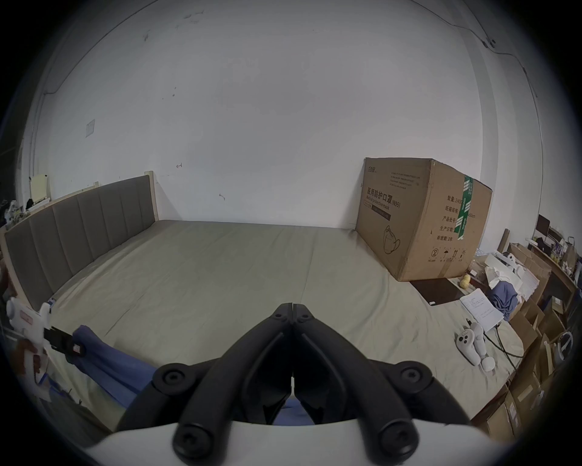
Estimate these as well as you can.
Camera-to-pixel column 437, row 225 range in inches? 20.0 inches.
Depth check: which is nearer the camera, pixel column 312, row 243 or pixel column 216, row 333? Pixel column 216, row 333.
whats closer to the camera pixel column 329, row 184 or pixel column 288, row 297 Pixel column 288, row 297.
I want to know how far pixel column 256, row 200 is from the camera. Report lengths in inches. 42.9 inches.
I'd like the distance from the camera to pixel column 278, row 96. Report lengths in inches. 33.0 inches.
Compute the norm of the vector from pixel column 312, row 243 to pixel column 288, row 297. Report lengths in inches. 16.5 inches.
distance pixel column 278, row 96 and pixel column 256, row 200
Report lengths in inches. 26.9 inches.
